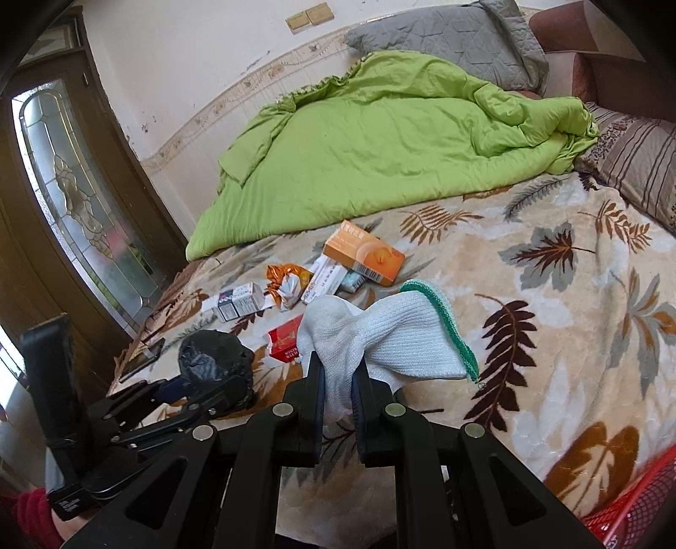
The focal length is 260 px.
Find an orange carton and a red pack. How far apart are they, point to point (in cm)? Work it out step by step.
Orange carton: at (350, 246), depth ≈ 34.0 cm
Red pack: at (282, 347), depth ≈ 30.2 cm
Gap in the image plane ≈ 15.2 cm
Depth gap = 34.0 − 30.2 = 3.8 cm
Straight-line distance = √(gap in the image plane² + depth gap²) = √(15.2² + 3.8²) = 15.7 cm
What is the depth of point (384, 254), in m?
0.342
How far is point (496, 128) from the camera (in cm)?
42.7
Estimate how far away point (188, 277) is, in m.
0.732
